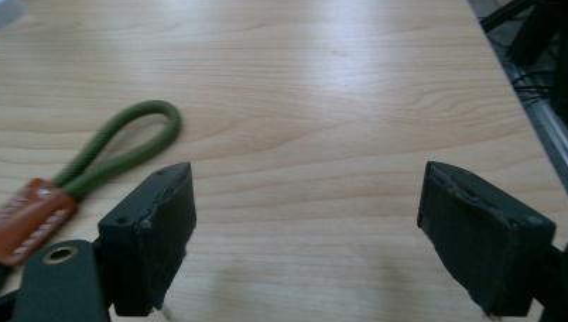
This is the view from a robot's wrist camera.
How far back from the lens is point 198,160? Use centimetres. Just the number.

15.0

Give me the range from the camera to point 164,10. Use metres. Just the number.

0.246

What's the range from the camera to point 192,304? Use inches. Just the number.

4.3

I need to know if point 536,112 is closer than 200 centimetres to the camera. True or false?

true

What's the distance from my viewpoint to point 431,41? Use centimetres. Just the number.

20.2

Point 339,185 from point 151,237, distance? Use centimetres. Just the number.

8.9

